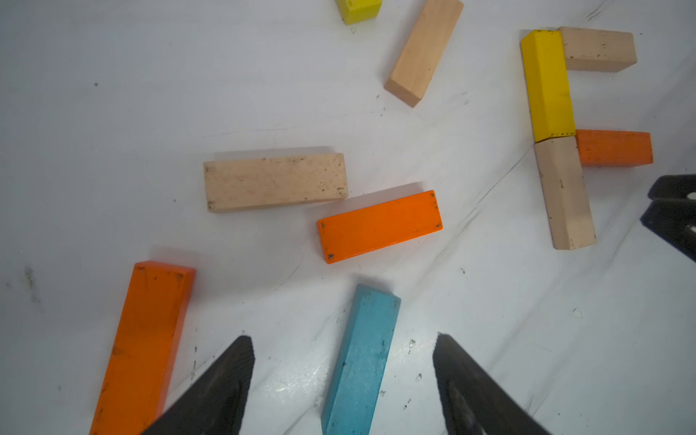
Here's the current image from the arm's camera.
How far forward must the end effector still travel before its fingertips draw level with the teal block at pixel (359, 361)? Around 3.8 cm to go.
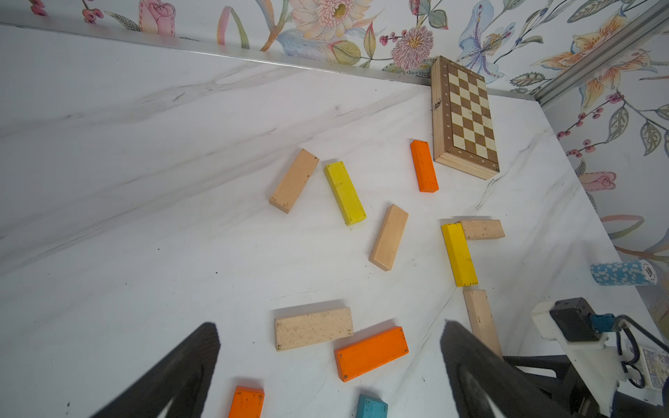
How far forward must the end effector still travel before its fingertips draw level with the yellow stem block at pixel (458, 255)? Around 22.3 cm to go.
